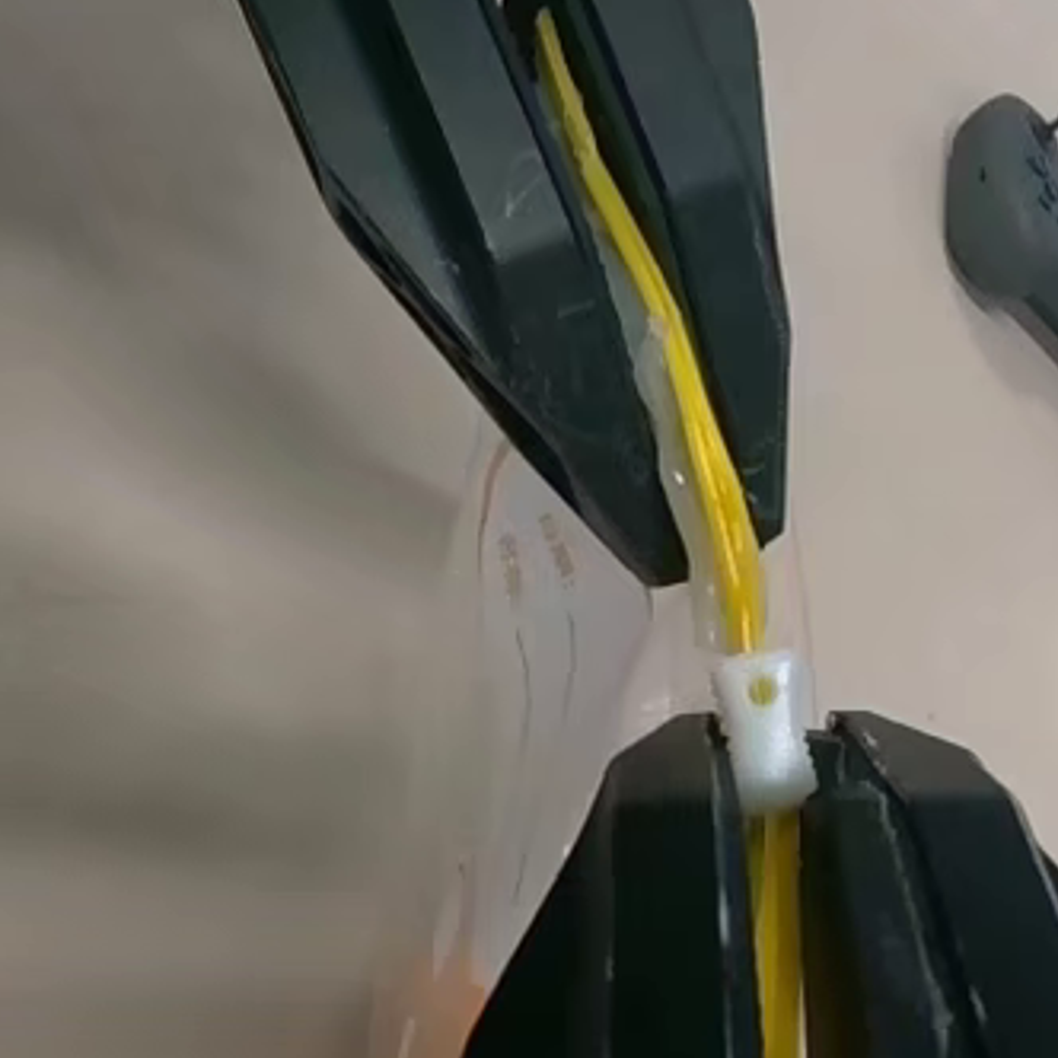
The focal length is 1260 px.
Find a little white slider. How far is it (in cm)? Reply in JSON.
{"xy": [760, 731], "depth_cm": 8.7}
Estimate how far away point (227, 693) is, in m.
0.190
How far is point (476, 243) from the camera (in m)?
0.099
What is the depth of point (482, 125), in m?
0.098
